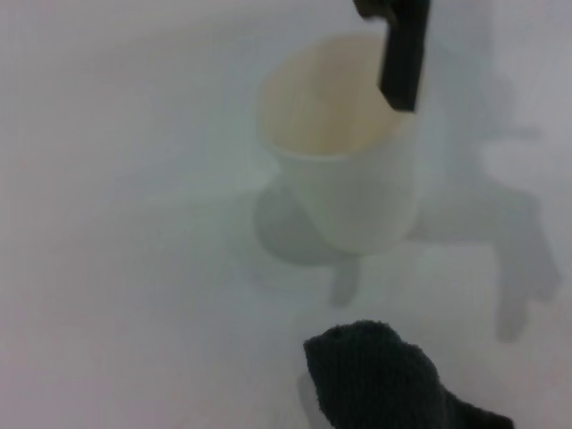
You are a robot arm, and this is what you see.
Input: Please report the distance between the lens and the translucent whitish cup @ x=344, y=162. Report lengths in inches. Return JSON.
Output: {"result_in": 7.7}
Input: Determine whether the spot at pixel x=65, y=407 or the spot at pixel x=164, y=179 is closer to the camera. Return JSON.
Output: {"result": "spot at pixel x=65, y=407"}
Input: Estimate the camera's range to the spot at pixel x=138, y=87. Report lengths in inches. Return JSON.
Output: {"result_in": 15.1}
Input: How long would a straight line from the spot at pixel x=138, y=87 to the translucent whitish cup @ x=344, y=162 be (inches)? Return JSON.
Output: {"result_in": 9.2}
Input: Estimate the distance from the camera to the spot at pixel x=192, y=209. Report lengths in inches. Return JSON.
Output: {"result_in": 12.0}
